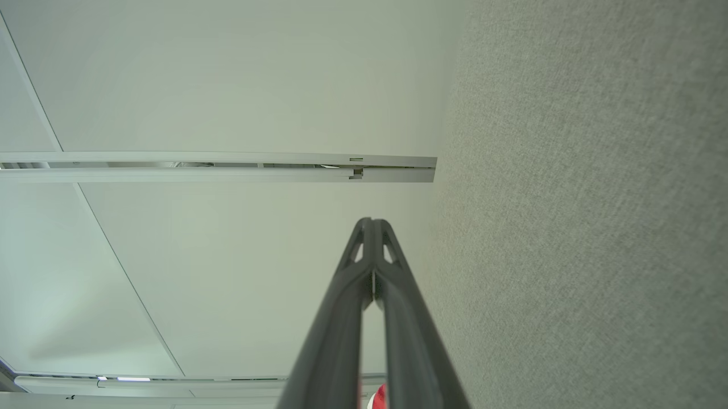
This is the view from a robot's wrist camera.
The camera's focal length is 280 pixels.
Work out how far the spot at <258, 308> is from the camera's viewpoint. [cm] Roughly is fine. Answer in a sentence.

From the viewpoint of this photo, the spot at <258, 308> is 88cm away.

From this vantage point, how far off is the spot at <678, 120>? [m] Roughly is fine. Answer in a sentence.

The depth of the spot at <678, 120> is 0.11m.

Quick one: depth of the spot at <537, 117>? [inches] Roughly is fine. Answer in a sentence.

The distance from the camera to the spot at <537, 117> is 8in.

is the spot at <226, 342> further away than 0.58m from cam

yes

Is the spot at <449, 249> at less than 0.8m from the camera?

yes

